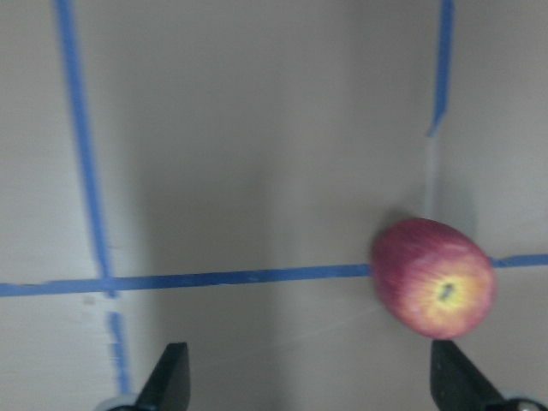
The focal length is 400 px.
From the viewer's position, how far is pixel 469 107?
0.952 feet

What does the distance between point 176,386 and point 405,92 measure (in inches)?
9.51

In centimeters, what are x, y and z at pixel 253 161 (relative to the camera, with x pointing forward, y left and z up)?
(28.0, 1.6, 3.2)

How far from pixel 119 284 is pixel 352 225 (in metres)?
0.18

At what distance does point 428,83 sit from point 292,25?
105 millimetres

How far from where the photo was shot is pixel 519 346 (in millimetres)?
346

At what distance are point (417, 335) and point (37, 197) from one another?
1.009 ft

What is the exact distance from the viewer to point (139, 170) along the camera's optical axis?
0.27 metres

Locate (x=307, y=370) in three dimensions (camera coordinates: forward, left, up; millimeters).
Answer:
(326, -26, -134)

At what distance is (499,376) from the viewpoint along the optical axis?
35.1 cm

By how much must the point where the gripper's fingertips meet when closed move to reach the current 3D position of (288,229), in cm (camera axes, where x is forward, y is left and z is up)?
(13.5, 0.3, 4.1)

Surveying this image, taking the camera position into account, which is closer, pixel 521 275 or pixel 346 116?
pixel 346 116

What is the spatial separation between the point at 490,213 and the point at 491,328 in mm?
102

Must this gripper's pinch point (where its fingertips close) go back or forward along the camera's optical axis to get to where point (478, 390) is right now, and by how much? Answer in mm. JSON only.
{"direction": "back", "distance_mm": 49}

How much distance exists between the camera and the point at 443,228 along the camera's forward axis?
0.28m

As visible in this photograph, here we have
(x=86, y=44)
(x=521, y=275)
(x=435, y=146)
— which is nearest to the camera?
(x=86, y=44)

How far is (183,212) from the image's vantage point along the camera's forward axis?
0.928 feet

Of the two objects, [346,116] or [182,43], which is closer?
[182,43]

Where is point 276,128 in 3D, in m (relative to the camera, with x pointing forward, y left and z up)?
(0.277, 0.000, 0.055)

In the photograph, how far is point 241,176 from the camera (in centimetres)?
28.2

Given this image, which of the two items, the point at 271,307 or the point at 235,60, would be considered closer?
the point at 235,60

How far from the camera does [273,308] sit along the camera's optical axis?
30.9 cm

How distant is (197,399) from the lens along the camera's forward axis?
0.32 m

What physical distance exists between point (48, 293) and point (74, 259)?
0.105ft

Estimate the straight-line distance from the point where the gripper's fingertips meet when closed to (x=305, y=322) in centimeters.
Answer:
15.9

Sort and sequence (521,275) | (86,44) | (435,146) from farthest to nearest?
(521,275) > (435,146) > (86,44)

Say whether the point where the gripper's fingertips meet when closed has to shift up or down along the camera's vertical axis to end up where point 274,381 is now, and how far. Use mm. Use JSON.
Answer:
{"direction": "down", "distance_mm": 85}
